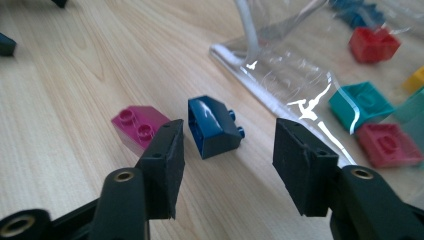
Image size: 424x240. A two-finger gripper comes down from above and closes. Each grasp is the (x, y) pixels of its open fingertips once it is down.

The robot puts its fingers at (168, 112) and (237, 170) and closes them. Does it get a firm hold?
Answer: No

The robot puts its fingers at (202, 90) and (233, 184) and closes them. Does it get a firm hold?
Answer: Yes

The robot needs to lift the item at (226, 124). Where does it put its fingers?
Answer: [[179, 140], [252, 120]]

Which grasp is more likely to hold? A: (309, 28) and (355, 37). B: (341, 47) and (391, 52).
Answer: B

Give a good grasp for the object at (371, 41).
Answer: [[338, 48], [396, 54]]

